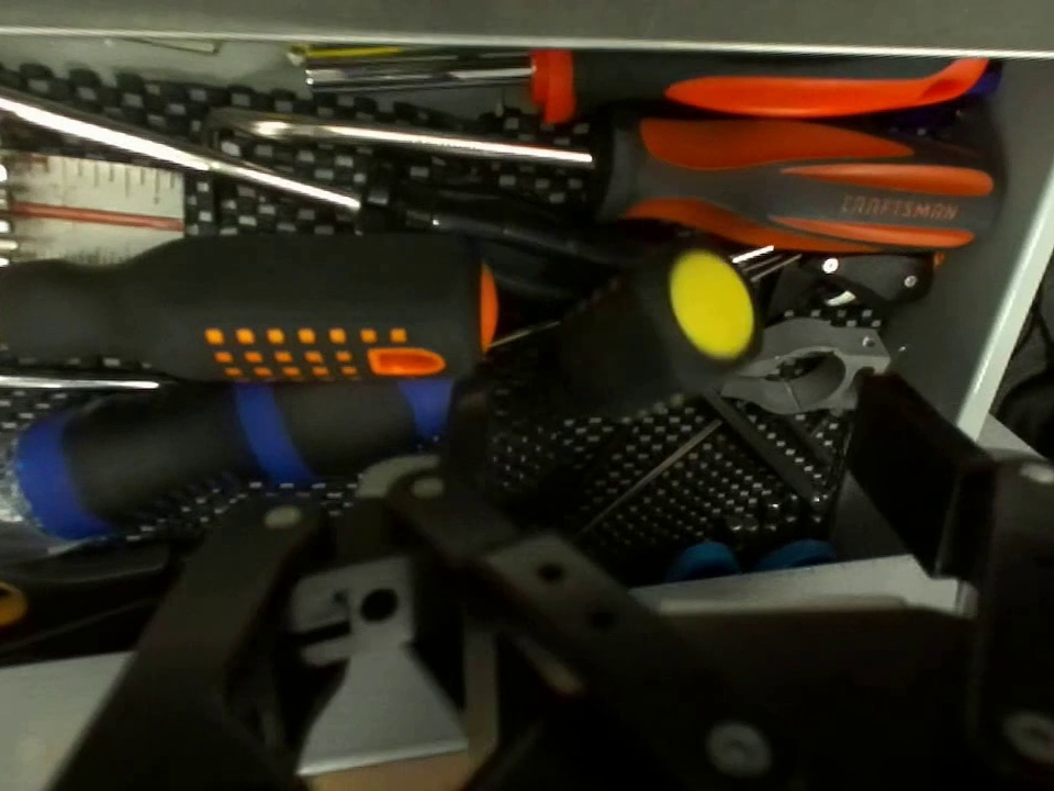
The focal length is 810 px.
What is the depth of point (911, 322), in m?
0.247
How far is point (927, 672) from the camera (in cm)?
8.4
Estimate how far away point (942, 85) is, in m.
0.192
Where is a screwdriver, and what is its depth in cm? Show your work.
Pixel: (767, 86)
Endpoints: (307, 82), (965, 92)
Size in the image = sqrt((965 - 307)**2 + (92 - 82)**2) = 658 px
Actual size ~ 15.5 cm
Depth = focal length * actual size / size in the image = 810 * 15.5 / 658 = 19.1 cm
